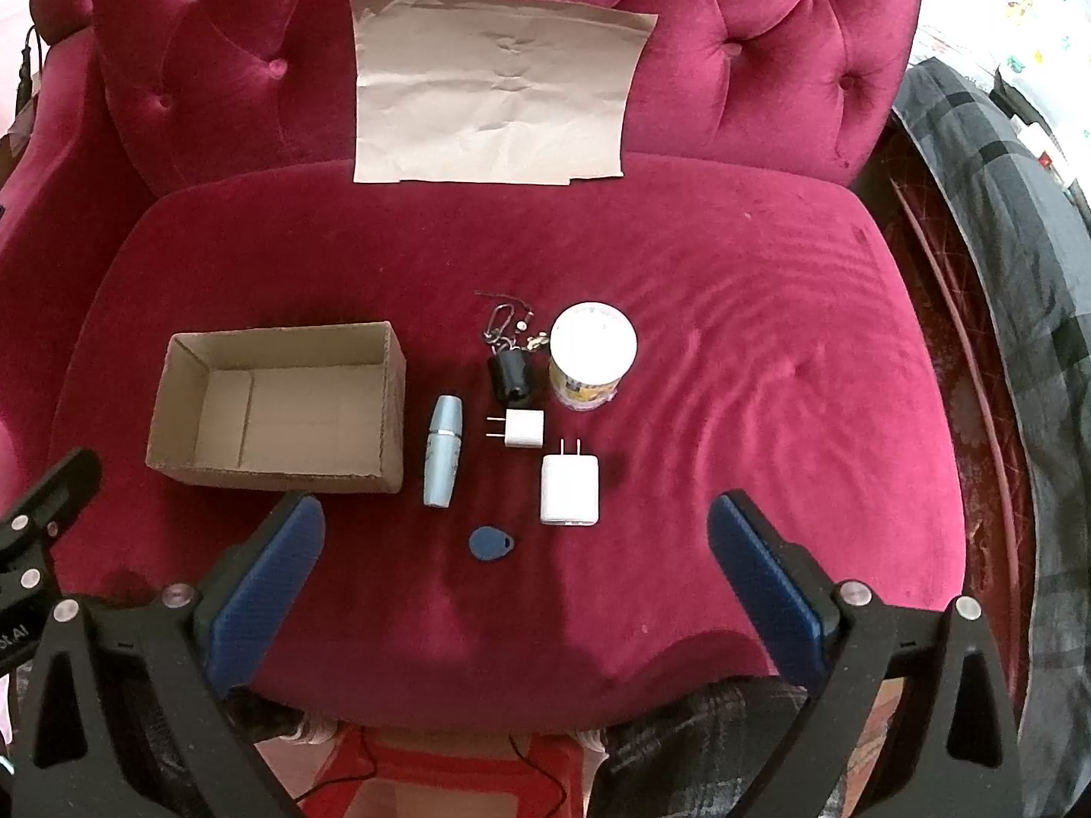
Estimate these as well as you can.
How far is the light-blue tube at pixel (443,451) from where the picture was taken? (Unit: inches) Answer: Close to 13.9 in.
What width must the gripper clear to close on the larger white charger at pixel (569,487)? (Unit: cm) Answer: 4.3 cm
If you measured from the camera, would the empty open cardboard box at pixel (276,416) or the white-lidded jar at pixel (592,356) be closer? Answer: the white-lidded jar
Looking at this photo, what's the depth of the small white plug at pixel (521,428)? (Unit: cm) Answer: That's 35.8 cm.
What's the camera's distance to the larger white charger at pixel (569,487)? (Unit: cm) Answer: The depth is 34.1 cm.
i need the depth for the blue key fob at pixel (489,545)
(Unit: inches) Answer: I'd say 13.3 in.
